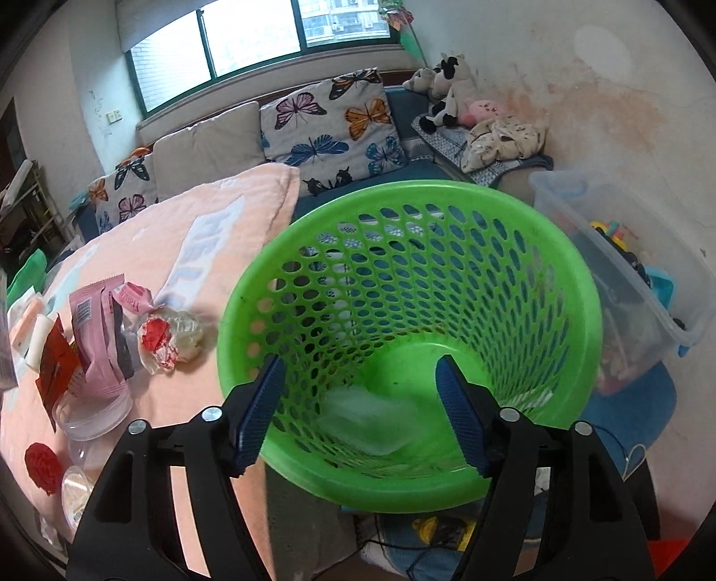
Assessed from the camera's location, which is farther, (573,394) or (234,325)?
(234,325)

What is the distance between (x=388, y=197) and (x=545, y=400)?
224mm

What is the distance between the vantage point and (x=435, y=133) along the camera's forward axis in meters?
1.02

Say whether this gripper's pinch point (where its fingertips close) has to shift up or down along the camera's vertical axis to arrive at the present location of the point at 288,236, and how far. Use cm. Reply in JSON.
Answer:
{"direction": "up", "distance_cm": 8.6}

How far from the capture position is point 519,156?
649 mm

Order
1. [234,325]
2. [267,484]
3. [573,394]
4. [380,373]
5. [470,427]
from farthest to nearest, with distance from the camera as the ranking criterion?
1. [380,373]
2. [234,325]
3. [267,484]
4. [573,394]
5. [470,427]

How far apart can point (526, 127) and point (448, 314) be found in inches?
30.39

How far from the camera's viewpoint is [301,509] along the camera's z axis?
0.17m

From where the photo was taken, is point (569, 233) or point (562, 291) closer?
point (562, 291)

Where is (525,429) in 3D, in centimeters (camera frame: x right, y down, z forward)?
(4.8, 4.1, 6.3)

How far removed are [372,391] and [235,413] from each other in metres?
0.31

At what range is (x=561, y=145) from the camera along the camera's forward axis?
589 mm

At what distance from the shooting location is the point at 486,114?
774 millimetres

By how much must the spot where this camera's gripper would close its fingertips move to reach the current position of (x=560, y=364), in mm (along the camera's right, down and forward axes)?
(122, 10, 4)

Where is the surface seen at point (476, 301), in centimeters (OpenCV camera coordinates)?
(13.5, 1.5, 30.1)

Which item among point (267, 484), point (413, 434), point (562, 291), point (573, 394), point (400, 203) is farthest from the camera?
point (413, 434)

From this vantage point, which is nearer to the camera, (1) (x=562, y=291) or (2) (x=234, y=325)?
(1) (x=562, y=291)

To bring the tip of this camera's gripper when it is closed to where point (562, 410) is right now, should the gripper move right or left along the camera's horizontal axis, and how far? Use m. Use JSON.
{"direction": "right", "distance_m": 0.095}

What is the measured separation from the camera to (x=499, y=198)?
210 mm

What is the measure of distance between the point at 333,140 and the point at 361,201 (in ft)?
2.96

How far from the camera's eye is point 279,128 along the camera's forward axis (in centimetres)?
96.5

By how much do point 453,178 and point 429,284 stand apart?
0.85 meters

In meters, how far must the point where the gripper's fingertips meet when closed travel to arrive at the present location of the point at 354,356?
0.25

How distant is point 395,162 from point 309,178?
14.95 inches

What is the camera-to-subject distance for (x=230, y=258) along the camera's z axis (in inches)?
11.25

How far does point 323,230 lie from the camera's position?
10.55 inches

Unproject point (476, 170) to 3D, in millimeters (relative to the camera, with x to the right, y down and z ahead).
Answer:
(366, -371, 759)
